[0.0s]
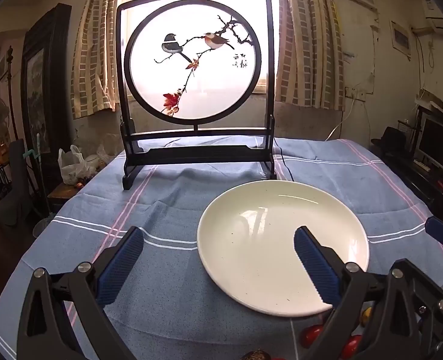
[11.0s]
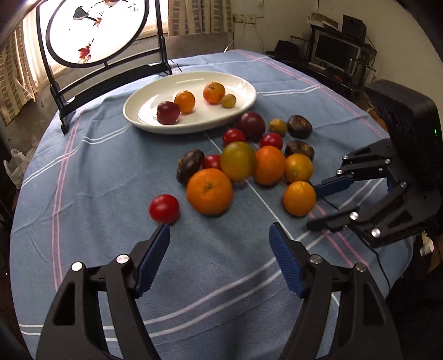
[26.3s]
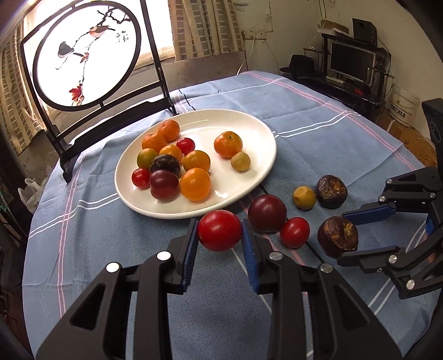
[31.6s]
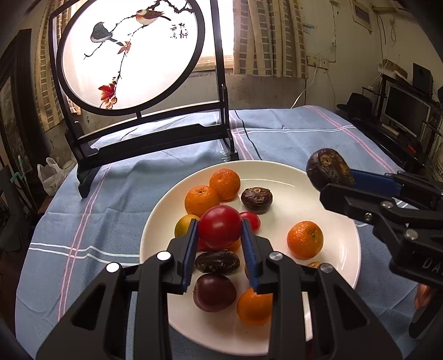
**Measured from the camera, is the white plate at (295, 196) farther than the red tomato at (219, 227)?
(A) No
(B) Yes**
B

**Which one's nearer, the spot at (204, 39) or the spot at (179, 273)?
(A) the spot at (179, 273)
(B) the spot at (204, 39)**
A

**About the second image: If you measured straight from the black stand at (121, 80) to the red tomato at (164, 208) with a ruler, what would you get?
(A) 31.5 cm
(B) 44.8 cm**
B

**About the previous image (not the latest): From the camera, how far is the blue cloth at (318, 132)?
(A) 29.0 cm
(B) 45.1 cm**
A

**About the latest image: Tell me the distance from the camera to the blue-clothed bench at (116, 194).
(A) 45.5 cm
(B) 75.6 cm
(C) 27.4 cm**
C

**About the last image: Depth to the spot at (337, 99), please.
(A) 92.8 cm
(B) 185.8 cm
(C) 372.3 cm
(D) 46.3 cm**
A

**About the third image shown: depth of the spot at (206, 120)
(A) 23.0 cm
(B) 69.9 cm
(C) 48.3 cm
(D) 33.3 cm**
D

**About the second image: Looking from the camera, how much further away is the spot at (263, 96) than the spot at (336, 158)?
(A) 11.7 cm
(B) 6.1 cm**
A

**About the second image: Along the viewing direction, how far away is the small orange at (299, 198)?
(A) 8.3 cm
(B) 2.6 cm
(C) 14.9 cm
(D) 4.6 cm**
C

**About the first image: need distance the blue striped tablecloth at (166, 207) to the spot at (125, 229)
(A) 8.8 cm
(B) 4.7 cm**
A

